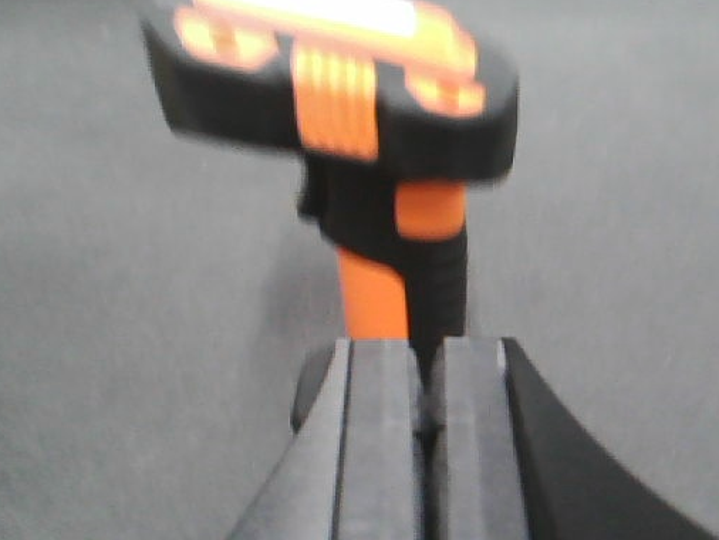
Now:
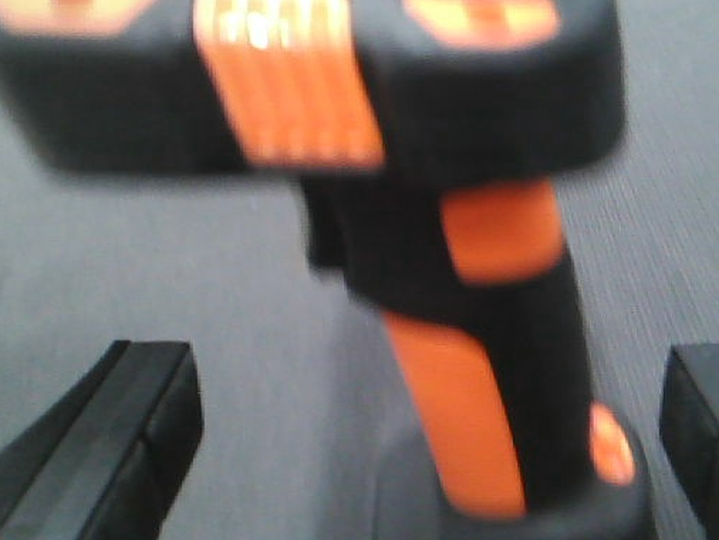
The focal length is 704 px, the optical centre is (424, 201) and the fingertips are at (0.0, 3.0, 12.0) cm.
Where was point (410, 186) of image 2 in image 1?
[387, 174]
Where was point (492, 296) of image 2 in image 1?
[414, 247]
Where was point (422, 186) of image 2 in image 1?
[393, 175]
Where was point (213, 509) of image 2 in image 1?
[161, 388]
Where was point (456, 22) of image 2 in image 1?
[431, 97]
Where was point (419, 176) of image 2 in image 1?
[395, 170]
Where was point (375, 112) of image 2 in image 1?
[378, 134]
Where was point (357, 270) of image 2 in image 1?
[333, 219]
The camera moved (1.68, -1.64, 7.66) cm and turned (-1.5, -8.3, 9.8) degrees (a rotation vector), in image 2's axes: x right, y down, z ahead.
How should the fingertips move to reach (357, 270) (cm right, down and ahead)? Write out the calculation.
Same point in image 1: (333, 219)
Lens distortion: small
With the camera's turn undone = (333, 219) rotated by (1.5, 8.3, -9.8) degrees = (438, 207)
Parallax in x = 438 - 357 = 81 px
Pixels from centre = 438 - 424 = 14 px
Depth = (focal length · move right - pixels from centre · move ahead) / parallax = (704 · 1.68 - 14 · 7.66) / 81 = (1182.72 - 107.24) / 81 = 1075.48 / 81 = 13.3 cm
Right of the camera = (x - centre x) · depth / focal length = (357 - 424) · 13.3 / 704 = -1.3 cm
Down from the camera = (y - centre y) · depth / focal length = (270 - 201) · 13.3 / 704 = 1.3 cm
From the fingertips = (right, down, depth) - fingertips = (-1.3, 1.3, 13.3) - (0.0, 3.0, 12.0) = (-1.3, -1.7, 1.3) cm
Would the fingertips close on that exact spot? no
